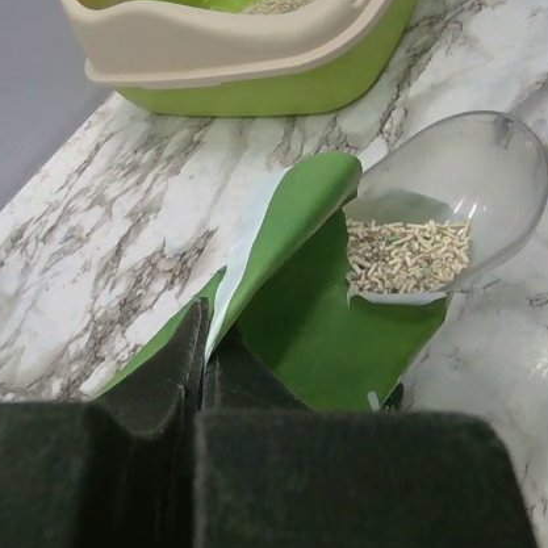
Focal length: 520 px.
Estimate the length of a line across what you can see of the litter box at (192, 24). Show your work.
Physical span ≈ 32.5 cm
Edge pixels: (71, 24), (406, 24)
Span in pixels = 406 − 71 = 335 px
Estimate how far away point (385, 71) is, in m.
0.475
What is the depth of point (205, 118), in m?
0.568
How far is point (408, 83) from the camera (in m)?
0.455
